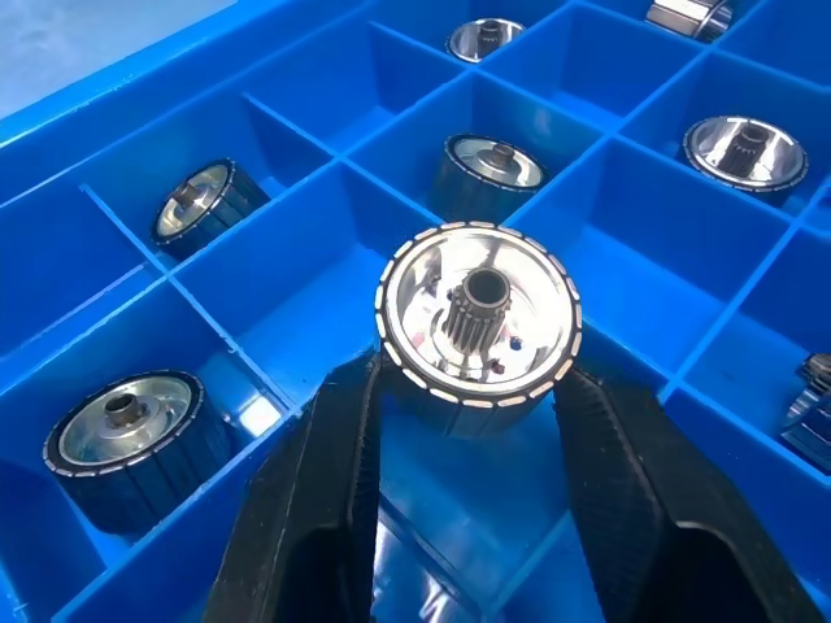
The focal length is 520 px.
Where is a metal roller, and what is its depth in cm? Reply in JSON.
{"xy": [481, 312], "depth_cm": 8.8}
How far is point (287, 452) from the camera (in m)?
0.070
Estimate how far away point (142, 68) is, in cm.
13.3
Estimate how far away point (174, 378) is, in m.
0.120
